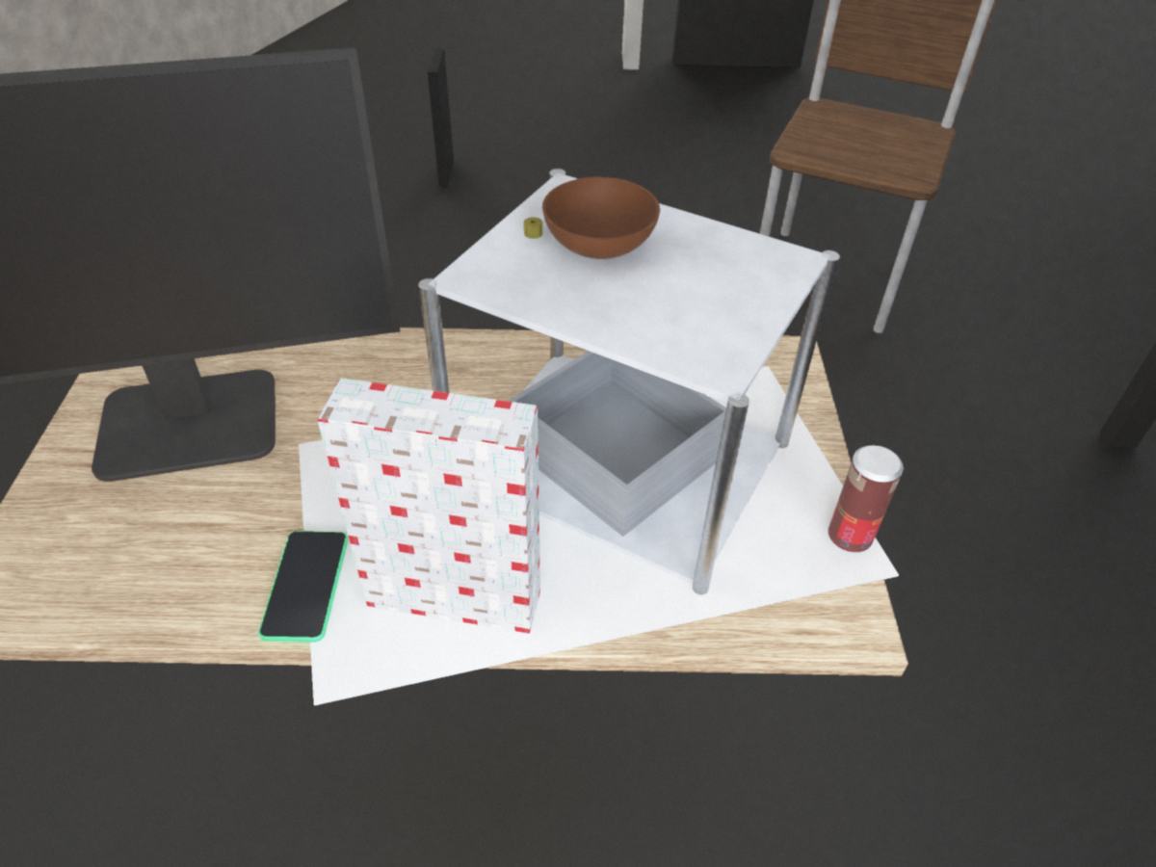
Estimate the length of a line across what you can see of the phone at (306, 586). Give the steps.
Actual span ≈ 7.1 cm
Edges: (275, 579), (335, 594)
Span in the image = √((335 - 275)² + (594 - 579)²) = 62 px
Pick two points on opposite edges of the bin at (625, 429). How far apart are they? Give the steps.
Actual span ≈ 21.9 cm
Edges: (571, 361), (676, 493)
Span in the image = √((676 - 571)² + (493 - 361)²) = 169 px
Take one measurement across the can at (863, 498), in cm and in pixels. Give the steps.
Actual span ≈ 5.1 cm
Edges: (841, 490), (886, 508)
Span in the image = √((886 - 841)² + (508 - 490)²) = 48 px
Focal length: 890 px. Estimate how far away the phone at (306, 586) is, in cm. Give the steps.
Depth = focal length · actual span / span in the image = 890 · 7.1 / 62 = 101.9 cm
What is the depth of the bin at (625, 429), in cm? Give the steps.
Depth = focal length · actual span / span in the image = 890 · 21.9 / 169 = 115.3 cm
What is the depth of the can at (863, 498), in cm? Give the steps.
Depth = focal length · actual span / span in the image = 890 · 5.1 / 48 = 94.6 cm
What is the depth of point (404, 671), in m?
0.92
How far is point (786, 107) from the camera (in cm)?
359.5
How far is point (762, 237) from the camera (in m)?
0.98
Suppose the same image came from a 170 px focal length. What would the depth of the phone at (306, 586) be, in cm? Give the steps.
Depth = focal length · actual span / span in the image = 170 · 7.1 / 62 = 19.5 cm
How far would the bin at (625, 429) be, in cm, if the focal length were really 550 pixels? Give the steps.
Depth = focal length · actual span / span in the image = 550 · 21.9 / 169 = 71.3 cm
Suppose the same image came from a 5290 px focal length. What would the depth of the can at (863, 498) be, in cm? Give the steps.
Depth = focal length · actual span / span in the image = 5290 · 5.1 / 48 = 562.1 cm
